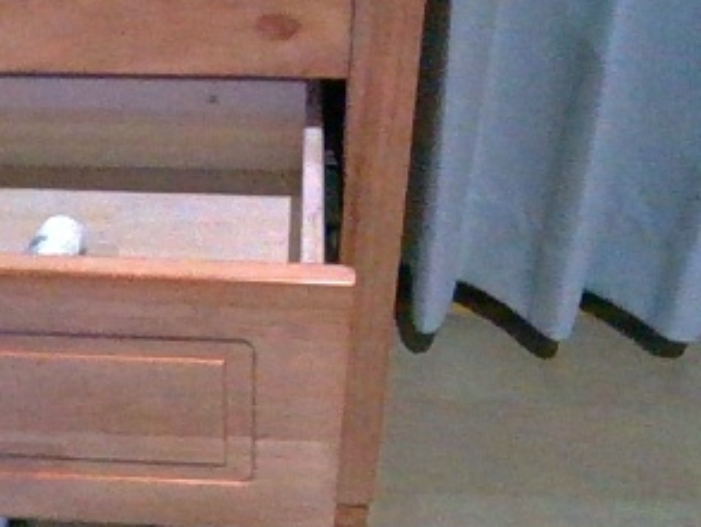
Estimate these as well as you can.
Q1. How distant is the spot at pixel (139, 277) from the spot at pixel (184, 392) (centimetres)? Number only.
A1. 6.0

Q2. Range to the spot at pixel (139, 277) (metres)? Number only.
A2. 0.363

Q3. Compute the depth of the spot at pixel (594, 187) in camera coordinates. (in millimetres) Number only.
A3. 911

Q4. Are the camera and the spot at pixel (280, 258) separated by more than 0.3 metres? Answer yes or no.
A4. Yes.

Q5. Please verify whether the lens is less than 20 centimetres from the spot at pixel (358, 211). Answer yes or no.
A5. No.

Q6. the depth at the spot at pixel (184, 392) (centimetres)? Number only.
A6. 39.6

